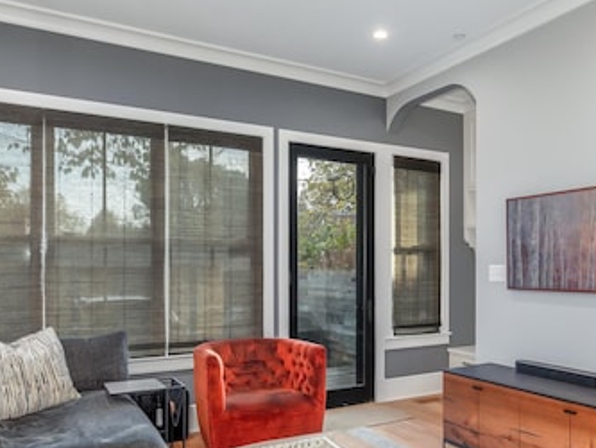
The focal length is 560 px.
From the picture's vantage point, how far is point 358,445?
235cm

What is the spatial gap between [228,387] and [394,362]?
181cm

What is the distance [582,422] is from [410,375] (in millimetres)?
2600

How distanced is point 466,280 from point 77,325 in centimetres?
348

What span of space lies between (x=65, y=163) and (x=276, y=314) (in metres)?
1.82

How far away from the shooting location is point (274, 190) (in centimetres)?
454

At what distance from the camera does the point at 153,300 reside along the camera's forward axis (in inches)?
161

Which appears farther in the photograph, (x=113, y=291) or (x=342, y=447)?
(x=113, y=291)

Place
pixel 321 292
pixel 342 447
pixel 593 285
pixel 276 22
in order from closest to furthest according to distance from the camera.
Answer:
pixel 342 447, pixel 593 285, pixel 276 22, pixel 321 292

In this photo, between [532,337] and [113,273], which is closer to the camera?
[532,337]

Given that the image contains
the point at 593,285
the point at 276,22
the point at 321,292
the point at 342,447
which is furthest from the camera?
the point at 321,292

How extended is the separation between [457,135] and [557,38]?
218 cm

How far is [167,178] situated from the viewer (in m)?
4.19

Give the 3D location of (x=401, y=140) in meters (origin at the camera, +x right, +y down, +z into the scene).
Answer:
(0.98, -0.76, 5.18)

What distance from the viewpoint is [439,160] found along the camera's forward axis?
211 inches

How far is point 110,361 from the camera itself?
11.3 ft

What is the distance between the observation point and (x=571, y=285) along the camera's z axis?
10.0ft

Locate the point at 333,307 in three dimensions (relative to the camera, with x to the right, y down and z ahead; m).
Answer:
(0.33, 0.73, 4.80)

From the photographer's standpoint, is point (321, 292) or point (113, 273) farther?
point (321, 292)

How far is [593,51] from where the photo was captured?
10.2ft

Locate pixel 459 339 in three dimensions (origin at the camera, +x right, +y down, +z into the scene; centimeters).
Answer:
(161, 115, 530)

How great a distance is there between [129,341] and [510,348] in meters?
2.63

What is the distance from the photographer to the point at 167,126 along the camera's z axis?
424cm
